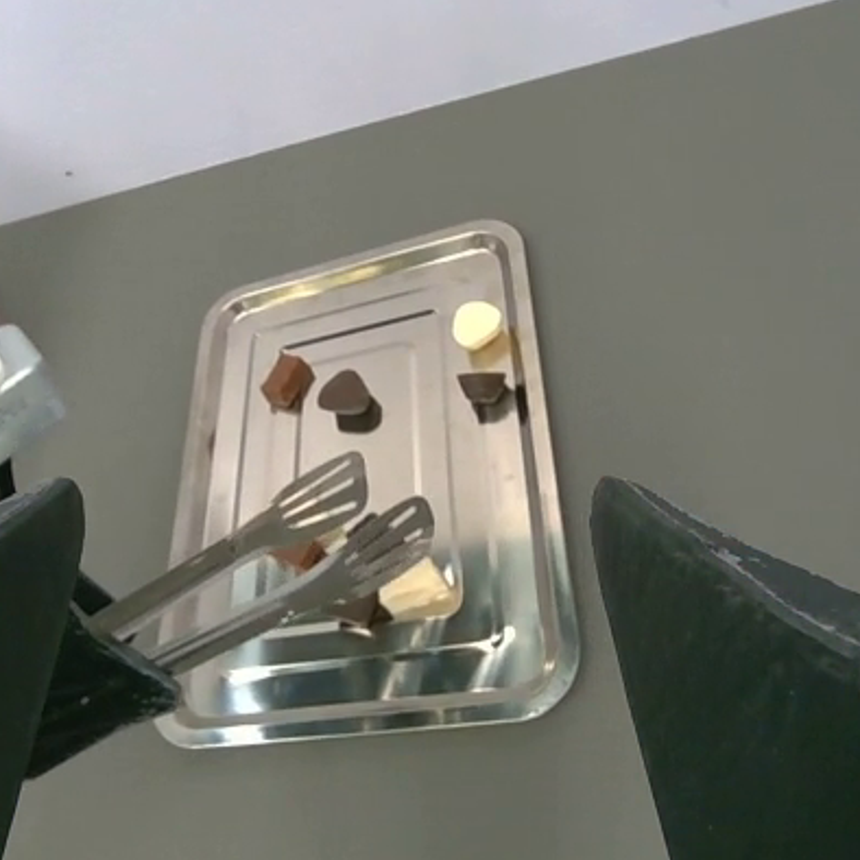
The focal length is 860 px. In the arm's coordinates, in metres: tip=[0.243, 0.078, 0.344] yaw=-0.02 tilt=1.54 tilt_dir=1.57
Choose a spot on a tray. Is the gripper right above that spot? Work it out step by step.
Tray: pixel (498, 660)
Going straight down, the gripper lands at: (623, 829)
Error right in the picture ≈ -0.050 m
Error up in the picture ≈ 0.085 m
Picture right, in the arm's axes = (cos(yaw), sin(yaw)) = (cos(-0.02), sin(-0.02)) = (1.000, -0.020)
Picture up, in the arm's axes = (-sin(yaw), cos(yaw)) = (0.020, 1.000)
Move = error right × picture right + error up × picture up = -0.050 × (1.000, -0.020) + 0.085 × (0.020, 1.000) = (-0.048, 0.086) m
New position = tip + move = (0.243, 0.078) + (-0.048, 0.086) = (0.195, 0.164) m
Distance to move = √((-0.048)² + 0.086²) = 0.098 m
Lined up (within 0.02 m)? 0.098 ≥ 0.02, so no
